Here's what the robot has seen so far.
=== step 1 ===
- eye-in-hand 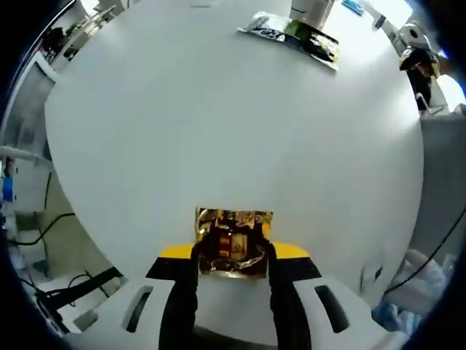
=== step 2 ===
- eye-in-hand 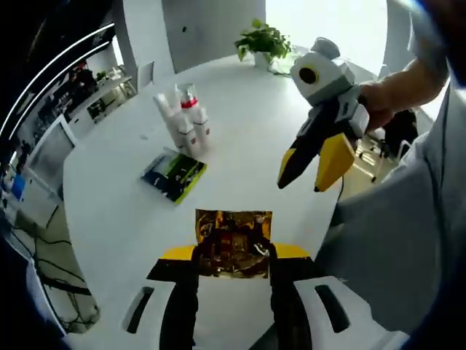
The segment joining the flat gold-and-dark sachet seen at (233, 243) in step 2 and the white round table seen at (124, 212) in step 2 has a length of 321 mm.
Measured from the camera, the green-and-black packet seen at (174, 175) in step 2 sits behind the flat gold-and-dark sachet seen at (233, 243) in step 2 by 226 mm.
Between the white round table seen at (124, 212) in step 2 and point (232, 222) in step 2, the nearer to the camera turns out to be point (232, 222) in step 2.
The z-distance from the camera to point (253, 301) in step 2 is 189 mm.
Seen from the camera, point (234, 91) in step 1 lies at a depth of 141 mm.
